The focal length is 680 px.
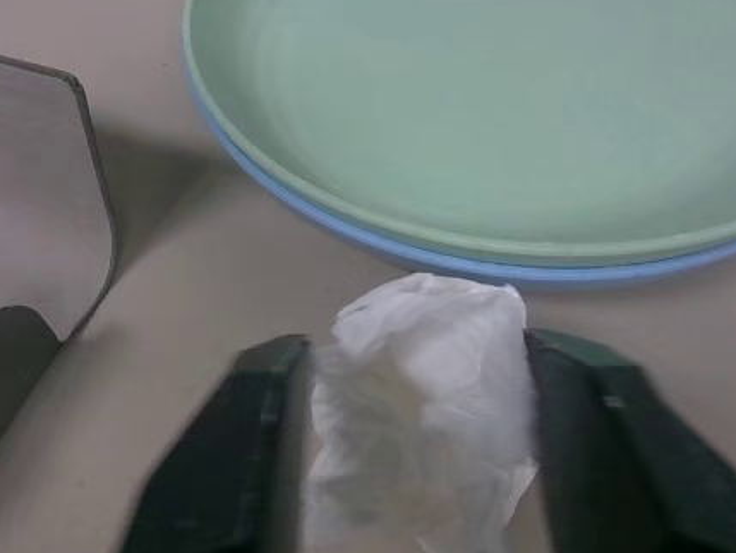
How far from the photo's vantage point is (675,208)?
173 mm

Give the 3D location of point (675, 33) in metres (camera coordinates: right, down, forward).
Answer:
(0.096, -0.076, 0.215)

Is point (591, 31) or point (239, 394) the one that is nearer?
point (239, 394)

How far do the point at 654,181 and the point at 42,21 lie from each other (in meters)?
0.203

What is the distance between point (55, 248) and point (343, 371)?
10.9 centimetres

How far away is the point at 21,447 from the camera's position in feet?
0.468

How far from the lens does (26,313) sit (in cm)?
13.9

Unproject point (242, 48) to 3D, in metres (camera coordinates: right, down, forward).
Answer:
(-0.036, -0.065, 0.193)

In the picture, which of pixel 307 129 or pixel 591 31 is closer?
pixel 307 129

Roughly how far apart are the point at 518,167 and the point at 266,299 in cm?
7.6

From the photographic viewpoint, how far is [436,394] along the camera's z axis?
97 mm

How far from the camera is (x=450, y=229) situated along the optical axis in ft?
0.542

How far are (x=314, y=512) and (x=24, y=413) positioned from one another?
8.0cm

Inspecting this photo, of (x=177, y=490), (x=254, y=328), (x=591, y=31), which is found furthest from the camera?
(x=591, y=31)

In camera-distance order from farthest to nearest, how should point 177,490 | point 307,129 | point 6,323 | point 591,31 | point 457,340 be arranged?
point 591,31 > point 307,129 > point 6,323 > point 457,340 > point 177,490

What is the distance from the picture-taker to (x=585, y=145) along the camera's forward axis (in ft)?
0.620

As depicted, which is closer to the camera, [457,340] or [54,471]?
[457,340]

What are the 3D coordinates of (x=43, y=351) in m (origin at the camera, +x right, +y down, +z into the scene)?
(-0.072, 0.017, 0.147)

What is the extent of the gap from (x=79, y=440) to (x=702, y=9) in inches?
8.75

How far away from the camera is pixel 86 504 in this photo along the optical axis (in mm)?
137

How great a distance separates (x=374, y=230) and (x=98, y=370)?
72 millimetres

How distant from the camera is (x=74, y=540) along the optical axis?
13.3 cm

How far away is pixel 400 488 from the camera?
0.100m
